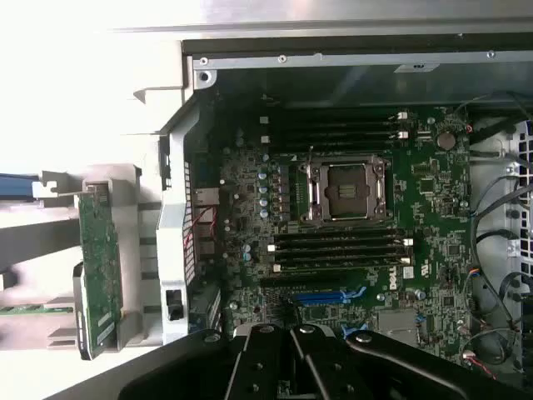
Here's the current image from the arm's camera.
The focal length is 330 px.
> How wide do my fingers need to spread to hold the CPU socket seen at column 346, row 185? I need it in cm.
My estimate is 8.3 cm.
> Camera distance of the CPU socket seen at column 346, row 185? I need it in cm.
Looks like 36.0 cm.
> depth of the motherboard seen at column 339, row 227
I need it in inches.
I'd estimate 14.2 in.
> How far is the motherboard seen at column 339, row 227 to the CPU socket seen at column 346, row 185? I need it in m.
Estimated: 0.046 m.
